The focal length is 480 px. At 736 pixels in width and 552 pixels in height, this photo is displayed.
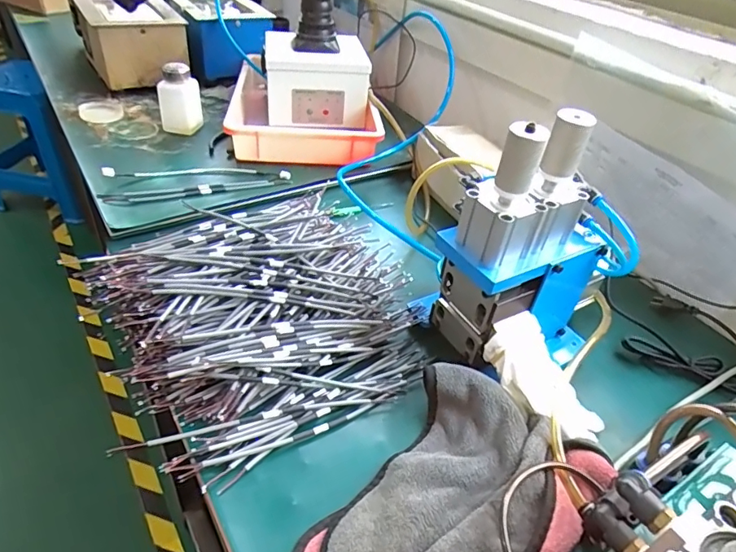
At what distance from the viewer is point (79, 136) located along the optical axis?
31.28 inches

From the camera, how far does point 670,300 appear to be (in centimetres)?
61.4

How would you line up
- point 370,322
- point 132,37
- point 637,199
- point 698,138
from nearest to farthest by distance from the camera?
point 370,322 → point 698,138 → point 637,199 → point 132,37

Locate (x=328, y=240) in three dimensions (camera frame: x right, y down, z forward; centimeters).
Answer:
(-4.4, -4.0, 54.6)

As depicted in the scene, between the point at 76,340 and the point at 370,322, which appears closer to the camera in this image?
the point at 370,322

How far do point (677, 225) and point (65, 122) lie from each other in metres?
0.960

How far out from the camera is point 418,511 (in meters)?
0.366

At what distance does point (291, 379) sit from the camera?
1.507ft

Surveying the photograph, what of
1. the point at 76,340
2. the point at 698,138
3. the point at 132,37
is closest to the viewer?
the point at 698,138

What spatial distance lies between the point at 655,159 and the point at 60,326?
1635mm

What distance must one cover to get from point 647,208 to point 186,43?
82.3 centimetres

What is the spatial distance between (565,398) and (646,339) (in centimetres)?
14.0

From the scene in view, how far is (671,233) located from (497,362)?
1.214 ft

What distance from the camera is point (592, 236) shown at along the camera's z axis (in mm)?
474

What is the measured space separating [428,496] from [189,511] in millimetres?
822

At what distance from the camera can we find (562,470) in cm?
38.5

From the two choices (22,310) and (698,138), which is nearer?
(698,138)

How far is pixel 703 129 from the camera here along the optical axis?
0.566 meters

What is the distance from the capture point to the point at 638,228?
682 mm

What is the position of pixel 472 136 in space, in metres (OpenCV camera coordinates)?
(0.169, -0.225, 0.782)

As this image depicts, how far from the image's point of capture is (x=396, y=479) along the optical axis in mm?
396

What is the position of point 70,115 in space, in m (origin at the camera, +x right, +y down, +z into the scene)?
(-0.507, -0.274, 0.827)

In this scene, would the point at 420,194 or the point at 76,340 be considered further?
the point at 76,340
